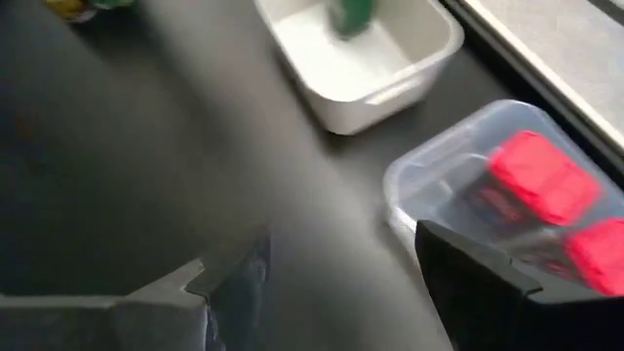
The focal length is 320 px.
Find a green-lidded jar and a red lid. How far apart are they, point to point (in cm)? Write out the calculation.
Green-lidded jar: pixel (356, 18), depth ≈ 34.8 cm
Red lid: pixel (553, 185), depth ≈ 22.2 cm
Gap in the image plane ≈ 22.0 cm
Depth gap = 34.8 - 22.2 = 12.6 cm
Straight-line distance = sqrt(gap in the image plane^2 + depth gap^2) = sqrt(22.0^2 + 12.6^2) = 25.4 cm
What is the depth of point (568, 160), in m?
0.227
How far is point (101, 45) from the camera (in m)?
0.414
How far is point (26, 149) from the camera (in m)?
0.368
